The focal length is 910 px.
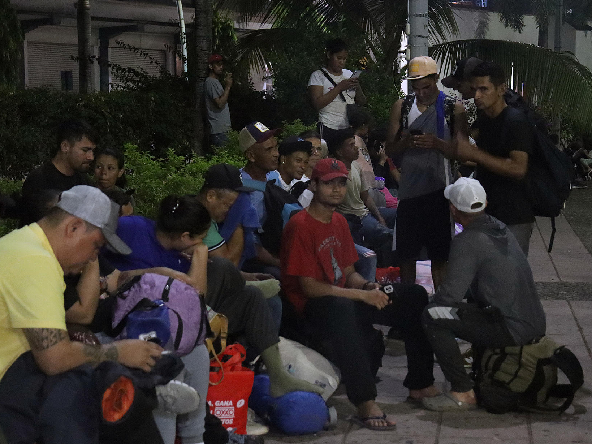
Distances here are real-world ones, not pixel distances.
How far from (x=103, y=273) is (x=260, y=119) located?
33.9 feet

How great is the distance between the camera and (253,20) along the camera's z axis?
17052 millimetres

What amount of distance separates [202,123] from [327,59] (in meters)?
3.32

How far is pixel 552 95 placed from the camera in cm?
1609

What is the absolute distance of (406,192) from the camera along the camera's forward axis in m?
6.75

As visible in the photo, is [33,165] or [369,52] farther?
[369,52]

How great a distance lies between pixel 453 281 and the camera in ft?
17.7

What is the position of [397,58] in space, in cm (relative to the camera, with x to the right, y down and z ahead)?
(179, -287, 1602)

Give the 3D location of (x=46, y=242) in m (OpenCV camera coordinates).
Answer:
(-0.95, 0.08, 3.47)

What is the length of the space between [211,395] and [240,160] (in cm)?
507

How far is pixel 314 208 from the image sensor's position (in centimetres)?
557

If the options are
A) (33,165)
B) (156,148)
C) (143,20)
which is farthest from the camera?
(143,20)

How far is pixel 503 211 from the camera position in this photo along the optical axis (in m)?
6.05

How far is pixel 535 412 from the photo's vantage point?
532cm

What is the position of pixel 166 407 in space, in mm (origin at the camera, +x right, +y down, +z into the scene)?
(-571, 816, 4019)

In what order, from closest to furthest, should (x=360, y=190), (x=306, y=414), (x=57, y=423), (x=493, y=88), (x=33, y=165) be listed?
(x=57, y=423) → (x=306, y=414) → (x=493, y=88) → (x=360, y=190) → (x=33, y=165)

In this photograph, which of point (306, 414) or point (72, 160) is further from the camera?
point (72, 160)

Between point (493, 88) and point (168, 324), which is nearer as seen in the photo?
point (168, 324)

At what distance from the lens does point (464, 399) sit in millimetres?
5471

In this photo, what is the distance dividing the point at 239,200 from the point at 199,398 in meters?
1.71

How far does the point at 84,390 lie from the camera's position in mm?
3548

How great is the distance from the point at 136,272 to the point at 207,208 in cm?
97

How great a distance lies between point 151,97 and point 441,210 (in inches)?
288
